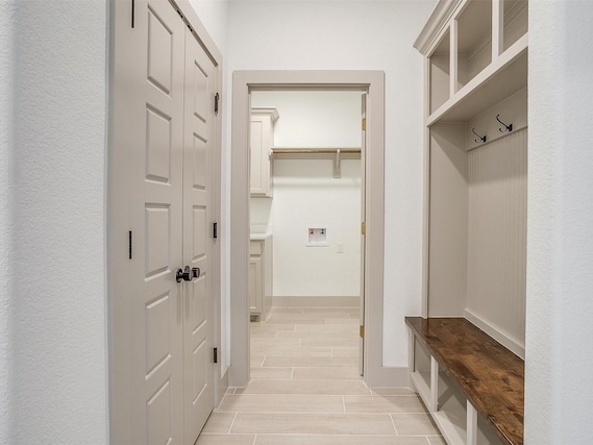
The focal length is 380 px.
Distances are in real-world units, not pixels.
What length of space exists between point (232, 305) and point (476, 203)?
1.70m

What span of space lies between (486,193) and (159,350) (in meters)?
1.89

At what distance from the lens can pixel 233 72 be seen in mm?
2530

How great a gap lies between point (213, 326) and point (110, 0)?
5.54 feet

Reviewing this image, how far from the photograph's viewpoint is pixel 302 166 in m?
4.49

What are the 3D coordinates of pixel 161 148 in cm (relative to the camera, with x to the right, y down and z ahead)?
(-52, -29, 147)

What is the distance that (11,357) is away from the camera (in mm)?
713

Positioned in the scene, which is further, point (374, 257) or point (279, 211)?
point (279, 211)

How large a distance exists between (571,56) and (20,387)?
4.46 feet

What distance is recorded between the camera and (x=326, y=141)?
4.46 metres

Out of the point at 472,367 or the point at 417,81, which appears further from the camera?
the point at 417,81

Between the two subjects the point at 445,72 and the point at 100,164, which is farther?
the point at 445,72

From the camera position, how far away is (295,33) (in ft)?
8.34

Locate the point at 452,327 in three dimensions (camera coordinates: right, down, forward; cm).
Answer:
(95, 64, 224)

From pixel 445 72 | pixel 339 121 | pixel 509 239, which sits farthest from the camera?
pixel 339 121

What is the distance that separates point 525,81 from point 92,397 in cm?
199

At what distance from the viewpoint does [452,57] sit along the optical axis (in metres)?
1.99

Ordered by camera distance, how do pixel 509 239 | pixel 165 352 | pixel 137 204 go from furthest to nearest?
pixel 509 239 → pixel 165 352 → pixel 137 204

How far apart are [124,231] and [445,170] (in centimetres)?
197

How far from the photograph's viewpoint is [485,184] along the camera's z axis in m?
2.17

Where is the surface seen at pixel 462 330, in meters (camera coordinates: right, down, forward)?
(0.98, 0.64, 2.18)

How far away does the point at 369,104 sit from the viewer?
8.28 ft

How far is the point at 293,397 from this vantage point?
7.83 ft
